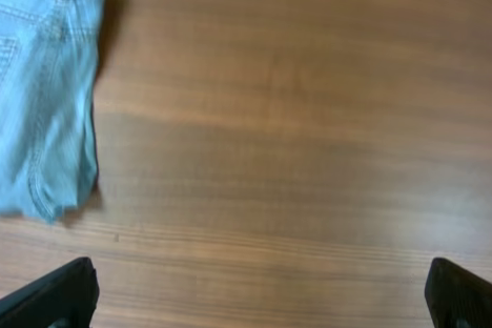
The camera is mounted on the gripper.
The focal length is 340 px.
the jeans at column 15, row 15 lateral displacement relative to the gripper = Left: 24.5 cm.
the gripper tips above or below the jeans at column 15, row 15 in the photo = Below.
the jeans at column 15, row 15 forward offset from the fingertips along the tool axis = 28.6 cm.
